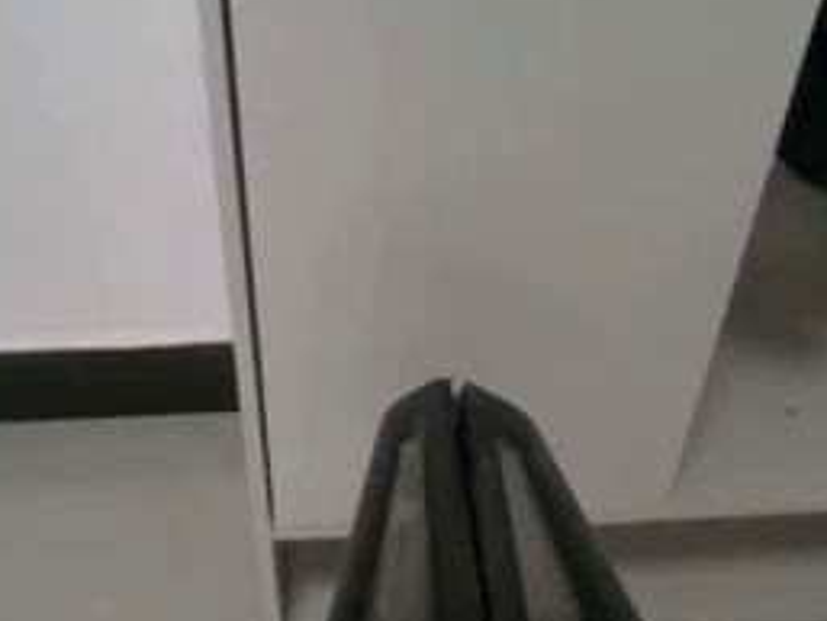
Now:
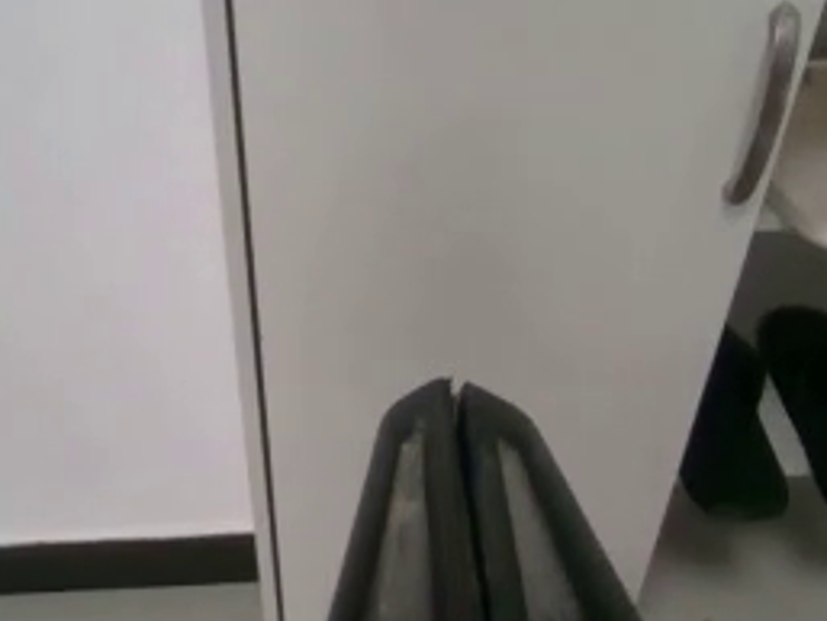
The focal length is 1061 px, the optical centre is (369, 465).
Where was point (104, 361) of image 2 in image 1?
[41, 86]
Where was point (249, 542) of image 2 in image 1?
[227, 356]
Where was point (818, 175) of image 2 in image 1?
out of view
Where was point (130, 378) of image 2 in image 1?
[74, 111]
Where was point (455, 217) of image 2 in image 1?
out of view
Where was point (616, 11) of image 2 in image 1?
out of view
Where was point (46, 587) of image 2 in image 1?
out of view
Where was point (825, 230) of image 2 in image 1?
out of view
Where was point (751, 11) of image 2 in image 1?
out of view
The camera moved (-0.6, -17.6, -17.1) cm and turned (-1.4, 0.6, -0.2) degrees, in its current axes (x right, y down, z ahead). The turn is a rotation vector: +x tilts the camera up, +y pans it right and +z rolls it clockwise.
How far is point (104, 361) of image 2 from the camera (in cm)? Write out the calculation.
Match in image 1: (41, 86)
Lens distortion: small
Corrected for the turn = (41, 86) rotated by (1.4, -0.6, 0.2) degrees = (27, 54)
Parallax in y = 54 - 361 = -307 px
Pixels from centre = 54 - 465 = -411 px
Depth = (focal length · move down - pixels from centre · move ahead) / parallax = (1061 · (-17.6) - (-411) · (-17.1)) / (-307) = (-18673.6 - 7028.1) / (-307) = -25701.7 / (-307) = 83.7 cm
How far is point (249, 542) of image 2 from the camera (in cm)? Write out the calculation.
Match in image 1: (227, 356)
Lens distortion: small
Corrected for the turn = (227, 356) rotated by (1.4, -0.6, 0.2) degrees = (216, 329)
Parallax in y = 329 - 542 = -213 px
Pixels from centre = 329 - 465 = -136 px
Depth = (focal length · move down - pixels from centre · move ahead) / parallax = (1061 · (-17.6) - (-136) · (-17.1)) / (-213) = (-18673.6 - 2325.6) / (-213) = -20999.2 / (-213) = 98.6 cm
